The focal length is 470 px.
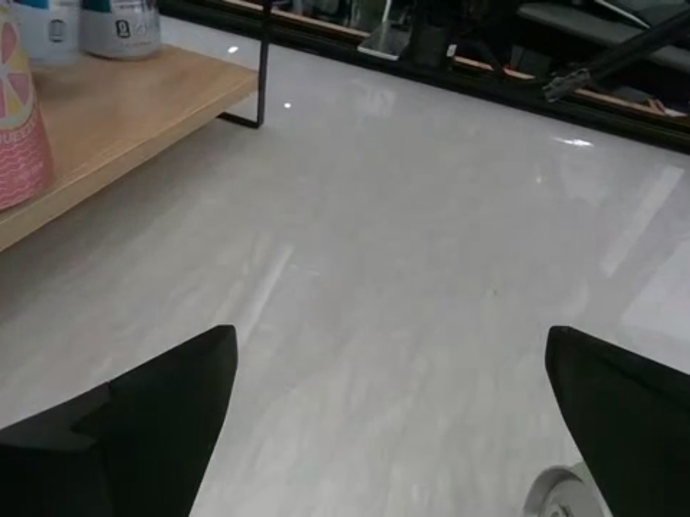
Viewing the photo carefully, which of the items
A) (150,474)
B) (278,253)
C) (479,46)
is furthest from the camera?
(479,46)

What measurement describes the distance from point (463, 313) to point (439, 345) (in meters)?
0.031

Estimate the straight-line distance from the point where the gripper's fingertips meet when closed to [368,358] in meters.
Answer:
0.116

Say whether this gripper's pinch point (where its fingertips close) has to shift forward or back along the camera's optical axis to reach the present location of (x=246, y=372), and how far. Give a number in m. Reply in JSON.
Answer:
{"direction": "forward", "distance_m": 0.094}

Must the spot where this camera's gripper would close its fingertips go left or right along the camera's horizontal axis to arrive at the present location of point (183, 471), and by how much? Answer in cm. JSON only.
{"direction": "left", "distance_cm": 3.8}

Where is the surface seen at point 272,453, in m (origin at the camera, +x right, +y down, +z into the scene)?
(-0.028, 0.075, 0.177)

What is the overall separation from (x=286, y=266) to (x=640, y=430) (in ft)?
0.670

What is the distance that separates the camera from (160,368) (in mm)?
80

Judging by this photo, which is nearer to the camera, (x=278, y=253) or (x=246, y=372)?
(x=246, y=372)

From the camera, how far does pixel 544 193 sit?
1.279ft

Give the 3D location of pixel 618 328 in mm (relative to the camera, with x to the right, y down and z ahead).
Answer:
(162, 41, 273)

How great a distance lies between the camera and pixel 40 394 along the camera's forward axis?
17.8cm

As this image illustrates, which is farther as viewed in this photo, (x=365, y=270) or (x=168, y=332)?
(x=365, y=270)

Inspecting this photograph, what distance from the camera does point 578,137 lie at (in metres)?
0.507

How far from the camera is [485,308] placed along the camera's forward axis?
26.5 cm

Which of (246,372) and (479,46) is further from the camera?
(479,46)

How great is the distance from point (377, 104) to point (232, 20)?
0.775 ft

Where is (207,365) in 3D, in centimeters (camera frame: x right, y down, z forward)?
(-2.6, 2.0, 8.8)

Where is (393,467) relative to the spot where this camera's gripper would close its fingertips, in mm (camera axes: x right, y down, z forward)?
(9, 62, 72)

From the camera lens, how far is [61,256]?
23.6 cm

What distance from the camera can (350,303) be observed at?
0.248 m

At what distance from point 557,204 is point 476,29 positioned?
30.3cm

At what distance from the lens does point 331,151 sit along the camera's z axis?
380 millimetres

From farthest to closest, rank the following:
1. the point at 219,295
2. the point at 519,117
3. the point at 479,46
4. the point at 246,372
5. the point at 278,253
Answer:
the point at 479,46
the point at 519,117
the point at 278,253
the point at 219,295
the point at 246,372

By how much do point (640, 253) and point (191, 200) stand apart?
322 millimetres

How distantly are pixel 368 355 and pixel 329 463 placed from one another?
0.191 feet

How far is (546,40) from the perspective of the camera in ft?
2.435
